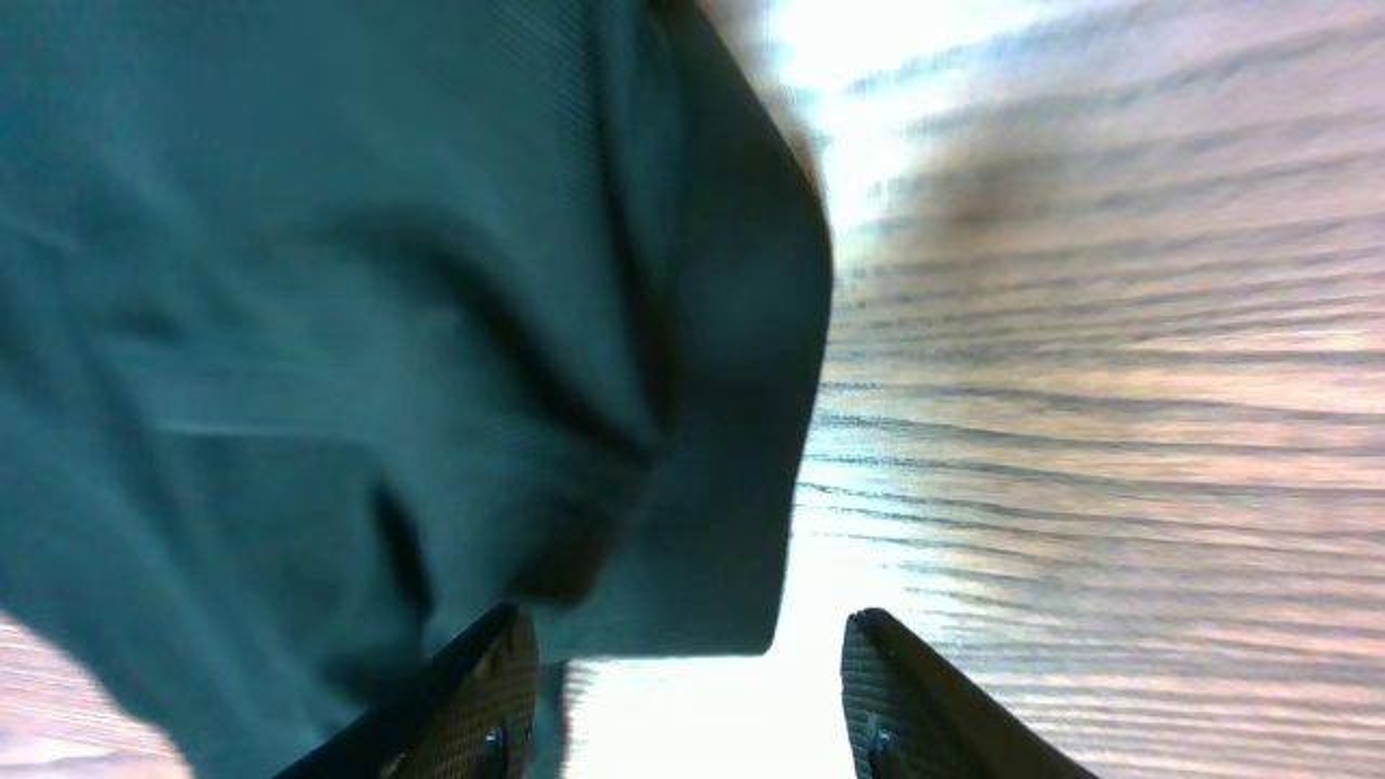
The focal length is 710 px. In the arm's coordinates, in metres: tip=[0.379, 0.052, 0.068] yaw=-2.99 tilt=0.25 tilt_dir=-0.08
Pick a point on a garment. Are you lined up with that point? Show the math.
Garment: pixel (416, 278)
Where the gripper would land: (763, 427)
Offset right in the picture ≈ -0.079 m
Offset up in the picture ≈ 0.031 m
Picture right, in the arm's axes = (cos(yaw), sin(yaw)) = (cos(-2.99), sin(-2.99)) = (-0.989, -0.151)
Picture up, in the arm's axes = (-sin(yaw), cos(yaw)) = (0.151, -0.989)
Move = offset right × picture right + offset up × picture up = -0.079 × (-0.989, -0.151) + 0.031 × (0.151, -0.989) = (0.083, -0.019) m
New position = tip + move = (0.379, 0.052) + (0.083, -0.019) = (0.462, 0.033) m
Distance to move = √(0.083² + (-0.019)²) = 0.085 m
Lined up (within 0.02 m)? 0.085 ≥ 0.02, so no
